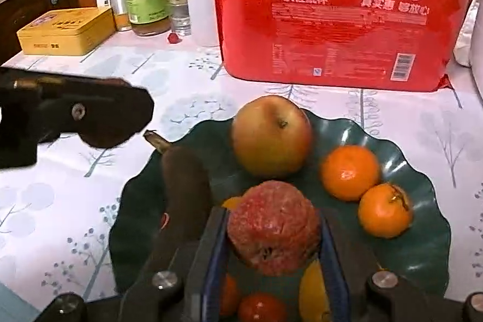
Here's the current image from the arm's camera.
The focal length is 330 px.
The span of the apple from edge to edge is 0.064 m.
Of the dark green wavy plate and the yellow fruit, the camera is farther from the dark green wavy plate.
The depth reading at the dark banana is 0.234 m.
